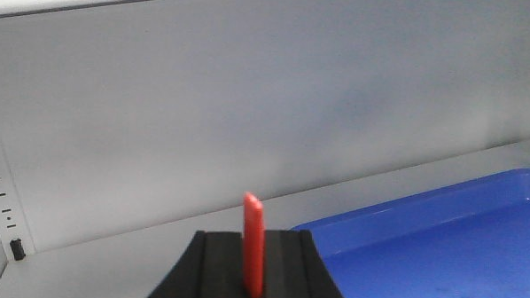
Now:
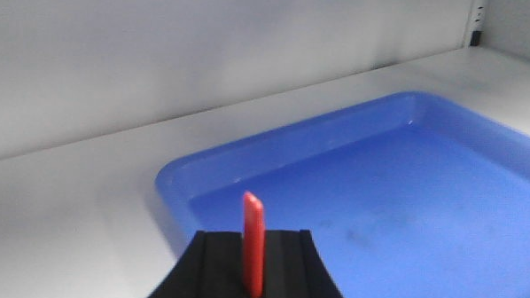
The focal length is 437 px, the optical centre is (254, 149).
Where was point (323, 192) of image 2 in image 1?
[438, 261]
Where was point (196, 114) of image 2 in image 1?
[313, 189]
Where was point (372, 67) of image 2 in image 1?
[487, 146]
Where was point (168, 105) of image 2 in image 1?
[289, 181]
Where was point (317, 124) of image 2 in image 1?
[429, 198]
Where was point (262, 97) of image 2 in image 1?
[374, 174]
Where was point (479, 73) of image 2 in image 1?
out of view
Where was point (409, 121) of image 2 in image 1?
[527, 198]
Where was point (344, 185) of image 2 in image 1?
[459, 256]
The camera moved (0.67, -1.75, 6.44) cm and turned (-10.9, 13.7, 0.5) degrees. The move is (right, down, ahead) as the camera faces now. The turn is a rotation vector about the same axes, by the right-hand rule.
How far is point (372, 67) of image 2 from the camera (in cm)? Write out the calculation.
In image 1: (487, 146)
Lens distortion: small
With the camera's turn undone = (487, 146) rotated by (10.9, -13.7, -0.5) degrees = (368, 64)
Parallax in x = 368 - 372 = -4 px, too small to triangulate
Depth by eye: about 65.3 cm
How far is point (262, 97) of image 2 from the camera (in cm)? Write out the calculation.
In image 1: (374, 174)
Lens distortion: small
With the camera's turn undone = (374, 174) rotated by (10.9, -13.7, -0.5) degrees = (267, 90)
Parallax in y = 90 - 97 = -7 px, too small to triangulate
Depth by eye: about 57.6 cm
